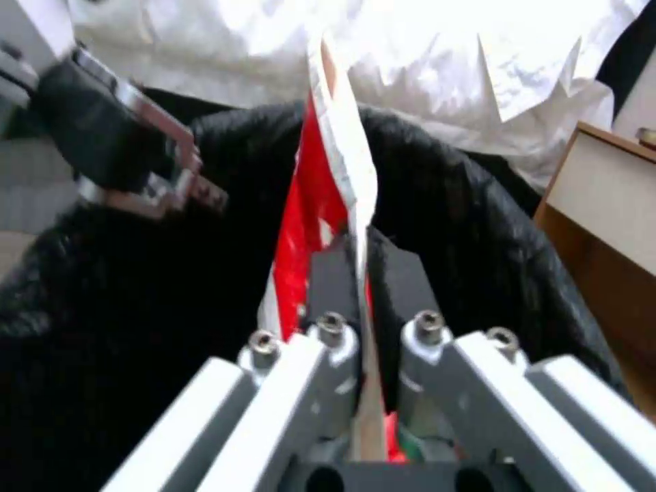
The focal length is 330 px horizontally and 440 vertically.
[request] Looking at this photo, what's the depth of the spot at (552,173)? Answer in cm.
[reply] 90.7 cm
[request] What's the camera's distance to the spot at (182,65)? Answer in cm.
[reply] 50.0 cm
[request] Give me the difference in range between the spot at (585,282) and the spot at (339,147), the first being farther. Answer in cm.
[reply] 89.1 cm
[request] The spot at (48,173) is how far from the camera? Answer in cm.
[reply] 57.1 cm
